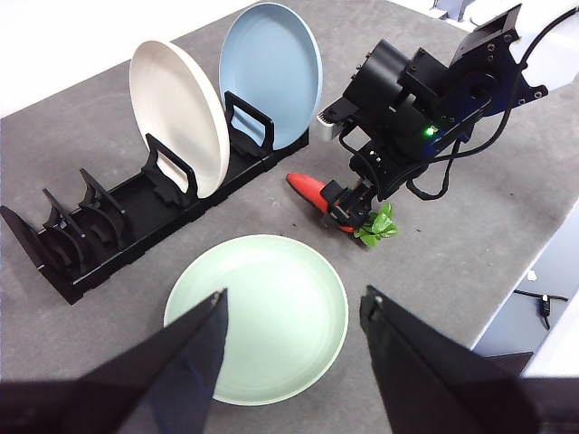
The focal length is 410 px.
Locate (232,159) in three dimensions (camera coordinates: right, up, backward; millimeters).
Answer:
(-95, 88, -618)

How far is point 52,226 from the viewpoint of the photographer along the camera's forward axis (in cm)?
51.6

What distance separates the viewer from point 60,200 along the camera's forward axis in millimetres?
590

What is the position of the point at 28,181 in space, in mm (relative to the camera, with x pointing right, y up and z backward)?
(-399, 54, -615)

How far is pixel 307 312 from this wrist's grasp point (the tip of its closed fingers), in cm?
34.7

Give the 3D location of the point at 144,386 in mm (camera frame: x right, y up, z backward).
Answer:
(-28, -31, -76)

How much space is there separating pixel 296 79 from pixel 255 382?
399 millimetres

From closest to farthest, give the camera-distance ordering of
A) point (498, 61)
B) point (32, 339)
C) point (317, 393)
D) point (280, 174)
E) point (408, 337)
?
point (408, 337) → point (498, 61) → point (317, 393) → point (32, 339) → point (280, 174)

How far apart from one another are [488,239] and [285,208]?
0.892 ft

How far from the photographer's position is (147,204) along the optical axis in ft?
1.876

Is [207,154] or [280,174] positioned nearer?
[207,154]

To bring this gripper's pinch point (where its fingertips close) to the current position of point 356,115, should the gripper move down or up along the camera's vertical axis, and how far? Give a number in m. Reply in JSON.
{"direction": "up", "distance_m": 0.128}

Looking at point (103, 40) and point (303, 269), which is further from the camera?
point (103, 40)

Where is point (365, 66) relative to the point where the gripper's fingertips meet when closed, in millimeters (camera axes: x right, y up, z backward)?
(61, 161, -233)

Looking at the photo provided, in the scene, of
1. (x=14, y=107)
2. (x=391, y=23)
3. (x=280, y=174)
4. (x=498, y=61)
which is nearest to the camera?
(x=498, y=61)

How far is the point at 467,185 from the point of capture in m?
0.599

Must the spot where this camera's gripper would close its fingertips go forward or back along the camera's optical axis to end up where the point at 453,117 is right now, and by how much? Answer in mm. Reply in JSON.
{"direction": "forward", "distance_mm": 231}

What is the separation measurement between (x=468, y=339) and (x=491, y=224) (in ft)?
0.578

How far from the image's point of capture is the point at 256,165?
600 mm

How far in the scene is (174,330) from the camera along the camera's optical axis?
10.0cm

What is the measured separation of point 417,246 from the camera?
53.4cm

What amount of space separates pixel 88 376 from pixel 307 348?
1.263 feet

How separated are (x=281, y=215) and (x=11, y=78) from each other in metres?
0.532

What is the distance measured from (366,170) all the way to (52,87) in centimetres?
63.2

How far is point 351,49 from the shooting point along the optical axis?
2.743 feet

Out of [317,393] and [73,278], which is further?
[73,278]

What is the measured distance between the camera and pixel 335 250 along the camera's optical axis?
1.747 ft
